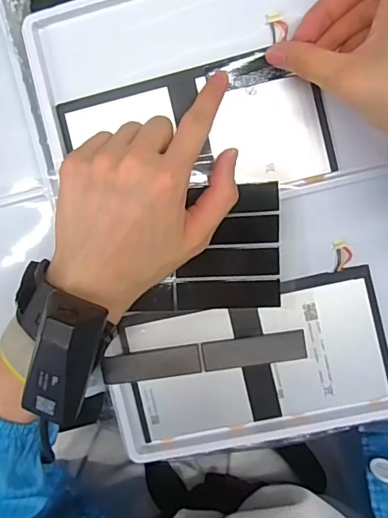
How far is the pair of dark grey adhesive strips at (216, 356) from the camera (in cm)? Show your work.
Opposite edges: (103, 372), (306, 343)
True size ≈ 14.1 cm
Size in the image = √((306 − 103)² + (372 − 343)²) = 205 px
Focal length ≈ 470 px
Depth = focal length × true size ÷ size in the image = 470 × 14.1 ÷ 205 = 32.3 cm
